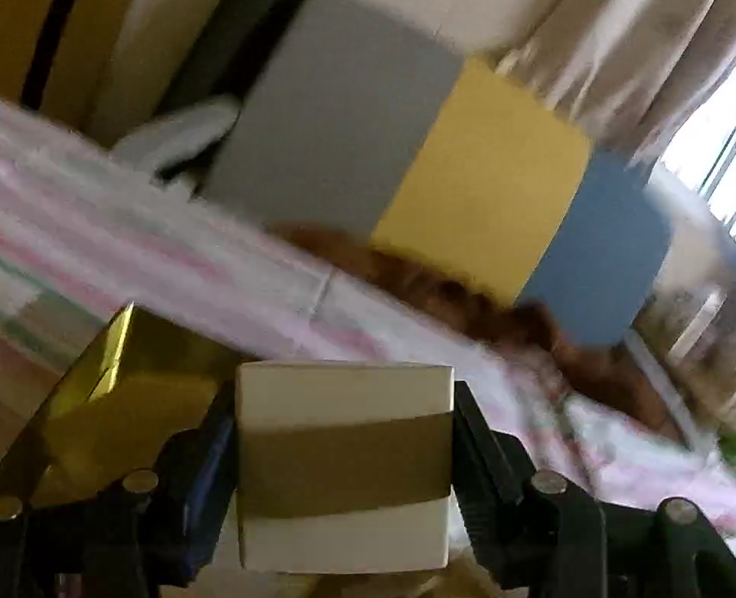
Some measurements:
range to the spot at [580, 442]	46.7 cm
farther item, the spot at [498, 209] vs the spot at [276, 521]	the spot at [498, 209]
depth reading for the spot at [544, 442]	45.7 cm
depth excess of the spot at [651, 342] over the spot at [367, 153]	33.0 cm
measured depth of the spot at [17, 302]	24.8 cm
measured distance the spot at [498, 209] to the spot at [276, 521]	99.3 cm
